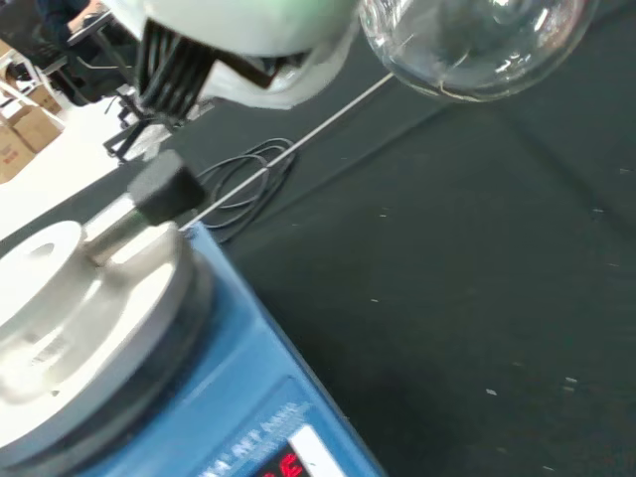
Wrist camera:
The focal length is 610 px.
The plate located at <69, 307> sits 10.3 inches from the camera.
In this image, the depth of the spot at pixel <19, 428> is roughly 9.3 inches.
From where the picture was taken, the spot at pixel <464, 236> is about 13.9 inches away.
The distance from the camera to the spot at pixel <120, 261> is 11.3 inches.
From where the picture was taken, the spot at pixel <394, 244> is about 14.9 inches away.
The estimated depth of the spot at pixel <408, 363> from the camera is 12.0 inches.
